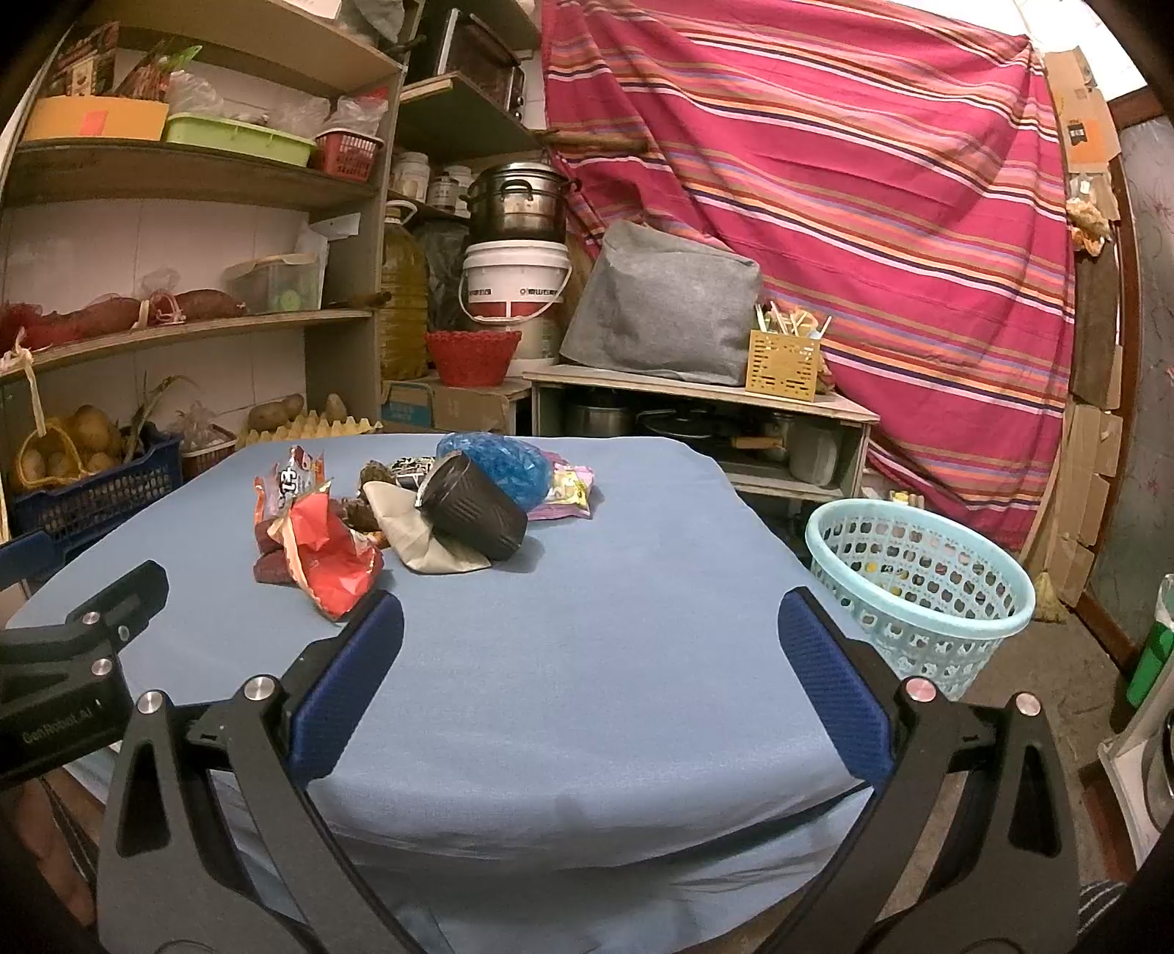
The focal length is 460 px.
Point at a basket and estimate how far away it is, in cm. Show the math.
Pixel: (470, 359)
Endpoints: (432, 359), (511, 358)
Size in pixels = √((511 − 432)² + (359 − 358)²) = 79 px
True size ≈ 18.3 cm
Distance from the camera = focal length × true size / size in pixels = 460 × 18.3 / 79 = 106.6 cm
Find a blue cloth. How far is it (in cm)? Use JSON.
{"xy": [593, 717], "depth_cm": 20.0}
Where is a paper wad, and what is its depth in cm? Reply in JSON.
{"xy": [332, 561], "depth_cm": 26.8}
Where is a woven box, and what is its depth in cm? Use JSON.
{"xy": [784, 362], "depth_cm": 86.0}
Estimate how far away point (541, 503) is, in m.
0.415
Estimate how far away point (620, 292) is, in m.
1.006
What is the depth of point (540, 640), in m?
0.259
